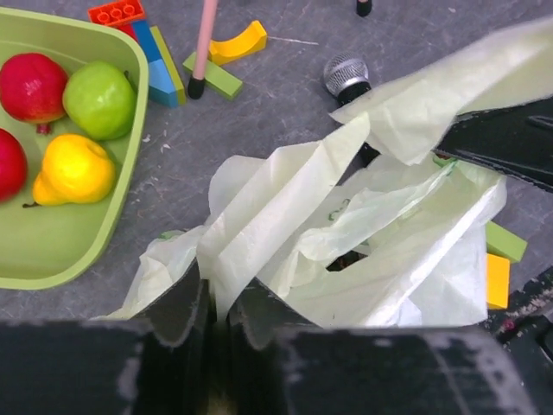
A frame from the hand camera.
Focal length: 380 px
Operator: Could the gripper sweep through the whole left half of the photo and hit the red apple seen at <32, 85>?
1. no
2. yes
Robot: 2
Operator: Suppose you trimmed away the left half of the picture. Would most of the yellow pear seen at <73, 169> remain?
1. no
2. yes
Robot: 1
